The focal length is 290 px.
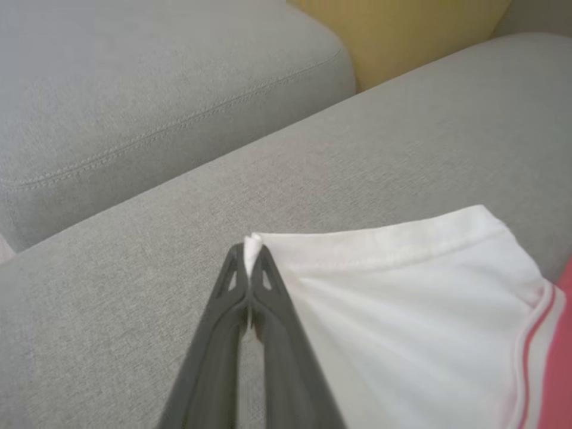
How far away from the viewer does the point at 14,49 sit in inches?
14.09

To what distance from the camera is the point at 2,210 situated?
0.276 m

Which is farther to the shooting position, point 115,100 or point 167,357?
point 115,100

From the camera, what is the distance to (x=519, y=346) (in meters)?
0.172

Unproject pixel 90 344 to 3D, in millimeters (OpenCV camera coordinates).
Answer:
(-113, 76, 152)

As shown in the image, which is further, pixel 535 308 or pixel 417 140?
pixel 417 140

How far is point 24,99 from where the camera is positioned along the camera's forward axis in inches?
12.01

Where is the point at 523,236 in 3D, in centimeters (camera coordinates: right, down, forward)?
(16.2, 1.5, 21.5)

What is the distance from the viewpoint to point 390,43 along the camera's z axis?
0.492m

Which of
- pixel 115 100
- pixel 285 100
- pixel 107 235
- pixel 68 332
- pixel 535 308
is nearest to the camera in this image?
pixel 68 332

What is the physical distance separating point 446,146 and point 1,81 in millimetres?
516

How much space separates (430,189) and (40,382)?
0.287m

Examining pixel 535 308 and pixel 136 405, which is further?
pixel 535 308

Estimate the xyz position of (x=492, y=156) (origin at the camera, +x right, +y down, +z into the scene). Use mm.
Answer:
(173, -49, 265)

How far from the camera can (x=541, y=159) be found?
268 millimetres

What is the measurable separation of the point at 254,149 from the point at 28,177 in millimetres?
239

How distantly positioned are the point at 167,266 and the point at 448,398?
17.8cm

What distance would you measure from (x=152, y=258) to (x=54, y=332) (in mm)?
72

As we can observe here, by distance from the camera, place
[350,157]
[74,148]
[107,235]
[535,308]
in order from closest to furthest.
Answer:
[535,308], [107,235], [350,157], [74,148]

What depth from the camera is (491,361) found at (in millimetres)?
168

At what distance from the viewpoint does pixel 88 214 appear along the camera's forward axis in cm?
30.1

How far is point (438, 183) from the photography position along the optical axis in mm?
242

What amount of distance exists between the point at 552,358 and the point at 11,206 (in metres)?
0.460
